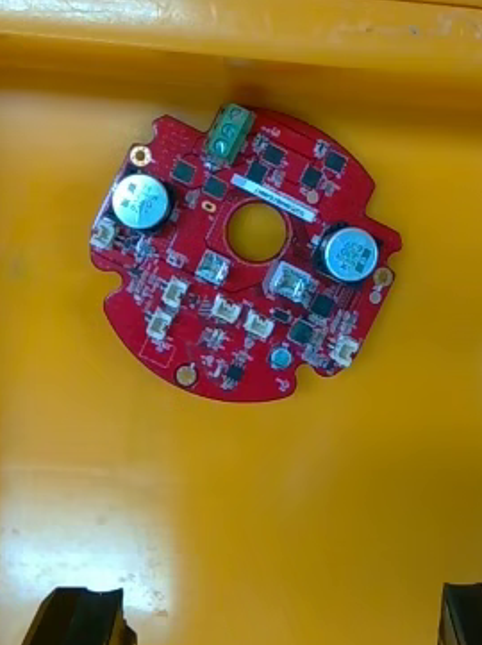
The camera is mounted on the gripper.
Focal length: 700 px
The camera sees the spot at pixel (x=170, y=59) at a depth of 6.4 inches.
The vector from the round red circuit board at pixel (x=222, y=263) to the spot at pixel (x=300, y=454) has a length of 2.9 inches.
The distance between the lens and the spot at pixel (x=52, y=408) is 9.5 inches.
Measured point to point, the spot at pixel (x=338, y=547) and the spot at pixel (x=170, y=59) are 6.9 inches apart.
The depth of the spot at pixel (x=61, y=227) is 8.8 inches.
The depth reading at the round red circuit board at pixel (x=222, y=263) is 8.6 inches.
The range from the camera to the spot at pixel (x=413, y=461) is 9.5 inches.
